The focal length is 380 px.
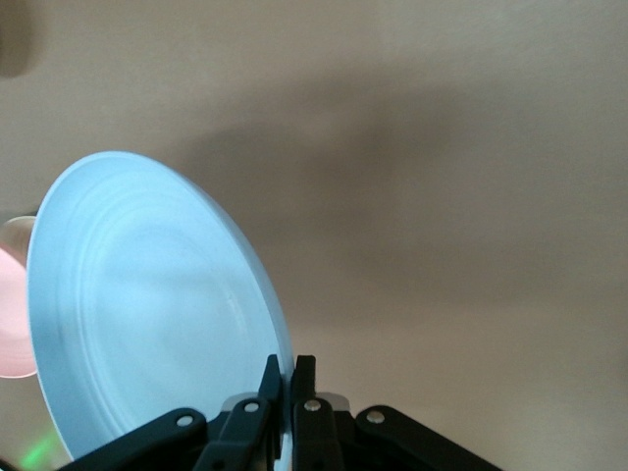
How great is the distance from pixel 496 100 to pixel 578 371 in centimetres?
27.2

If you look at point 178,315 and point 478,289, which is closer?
point 178,315

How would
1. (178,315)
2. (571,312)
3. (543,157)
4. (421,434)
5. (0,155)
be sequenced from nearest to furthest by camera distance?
(421,434)
(178,315)
(543,157)
(571,312)
(0,155)

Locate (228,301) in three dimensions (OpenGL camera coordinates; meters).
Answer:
(-0.046, -0.034, -0.199)

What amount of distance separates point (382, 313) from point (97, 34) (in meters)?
0.387

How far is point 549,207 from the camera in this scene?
311mm

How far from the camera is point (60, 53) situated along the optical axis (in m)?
0.371

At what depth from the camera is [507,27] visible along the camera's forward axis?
26.9 centimetres

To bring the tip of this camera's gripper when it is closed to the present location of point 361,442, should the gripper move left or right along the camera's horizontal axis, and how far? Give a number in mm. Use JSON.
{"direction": "right", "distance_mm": 24}

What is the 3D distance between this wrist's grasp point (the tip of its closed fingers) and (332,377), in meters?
0.310

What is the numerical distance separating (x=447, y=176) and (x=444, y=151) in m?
0.021

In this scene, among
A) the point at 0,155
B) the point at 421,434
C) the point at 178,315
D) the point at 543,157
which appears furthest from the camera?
the point at 0,155

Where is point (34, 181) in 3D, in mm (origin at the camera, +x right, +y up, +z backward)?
(-333, 66, -444)

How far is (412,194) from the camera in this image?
33.7 cm

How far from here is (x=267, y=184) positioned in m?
0.372

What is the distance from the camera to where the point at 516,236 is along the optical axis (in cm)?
32.8

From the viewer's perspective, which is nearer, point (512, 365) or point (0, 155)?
point (512, 365)

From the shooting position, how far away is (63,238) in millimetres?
221

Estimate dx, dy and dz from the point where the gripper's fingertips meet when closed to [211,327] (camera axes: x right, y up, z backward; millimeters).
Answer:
(-47, 10, -45)

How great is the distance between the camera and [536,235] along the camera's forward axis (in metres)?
0.323

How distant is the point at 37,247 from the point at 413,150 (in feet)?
0.913

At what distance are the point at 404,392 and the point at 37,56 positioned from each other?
1.733 feet

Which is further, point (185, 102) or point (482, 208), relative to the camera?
point (185, 102)

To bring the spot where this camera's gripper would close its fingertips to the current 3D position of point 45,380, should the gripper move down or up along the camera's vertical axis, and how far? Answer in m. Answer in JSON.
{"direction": "down", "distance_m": 0.029}

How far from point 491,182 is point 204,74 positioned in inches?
10.58

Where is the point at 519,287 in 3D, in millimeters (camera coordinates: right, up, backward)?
(186, -46, -345)

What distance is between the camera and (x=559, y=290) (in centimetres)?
33.7
